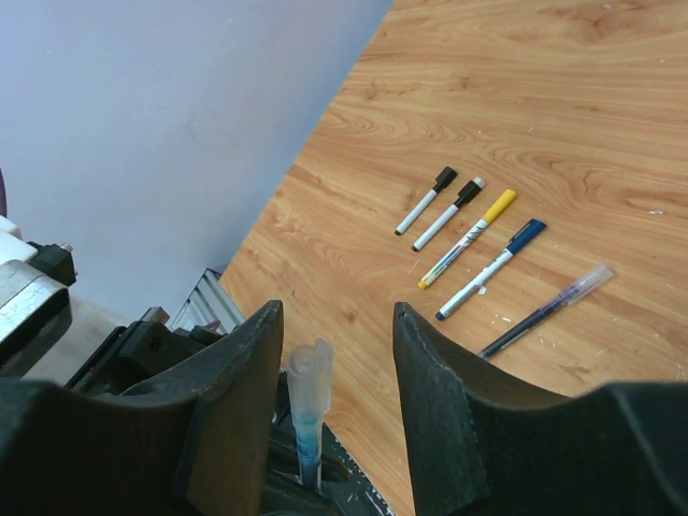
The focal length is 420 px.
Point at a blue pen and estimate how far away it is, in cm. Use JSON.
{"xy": [535, 226], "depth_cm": 40.2}
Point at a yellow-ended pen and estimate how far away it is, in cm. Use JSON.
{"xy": [505, 199], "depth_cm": 43.8}
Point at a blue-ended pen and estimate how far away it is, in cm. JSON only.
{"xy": [584, 285], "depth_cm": 35.6}
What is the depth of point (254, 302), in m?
0.687
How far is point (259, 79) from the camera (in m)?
0.756
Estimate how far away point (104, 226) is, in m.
0.709
